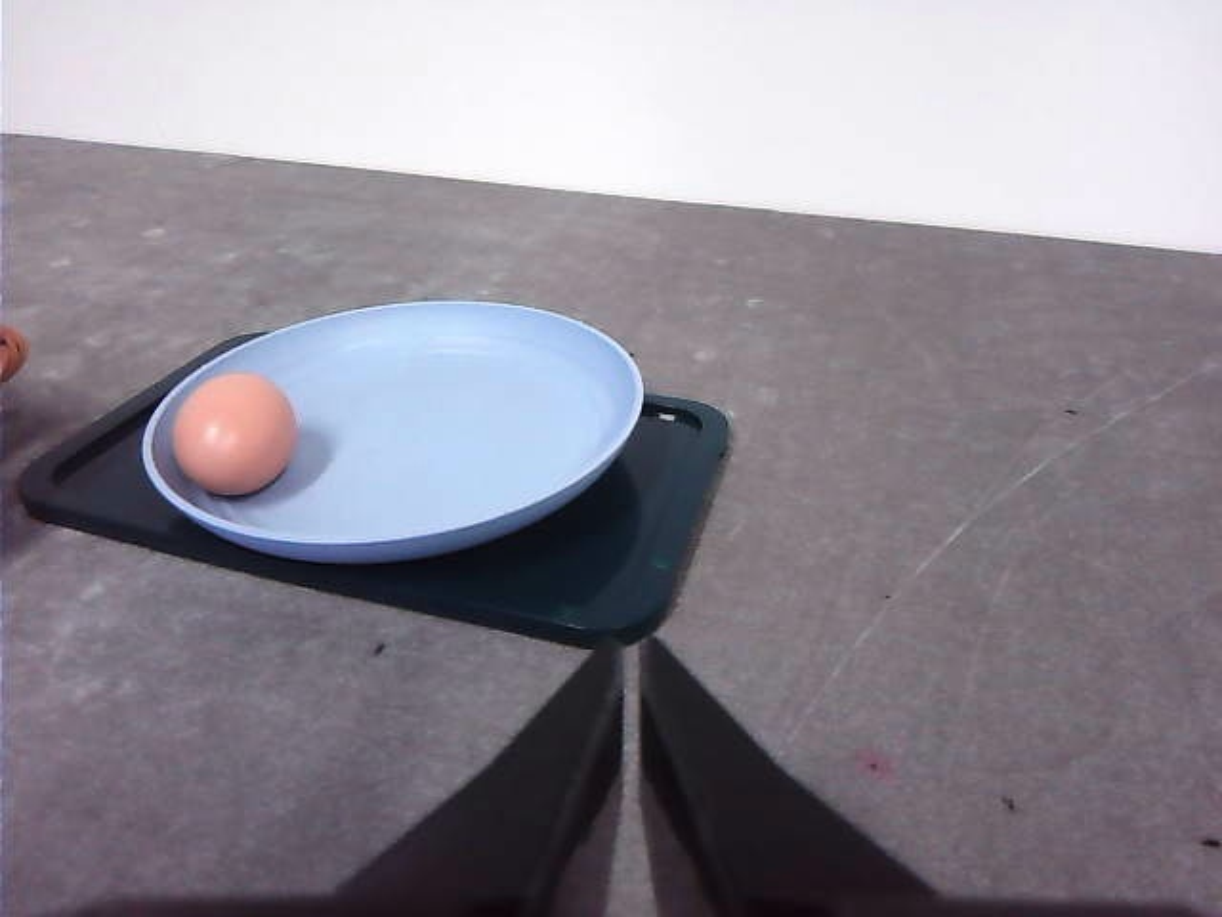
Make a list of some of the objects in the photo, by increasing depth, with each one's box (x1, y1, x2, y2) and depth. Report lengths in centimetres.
1. black tray: [19, 334, 729, 646]; 32.1 cm
2. orange ball: [172, 373, 298, 495]; 32.3 cm
3. light blue plate: [143, 302, 643, 564]; 38.8 cm

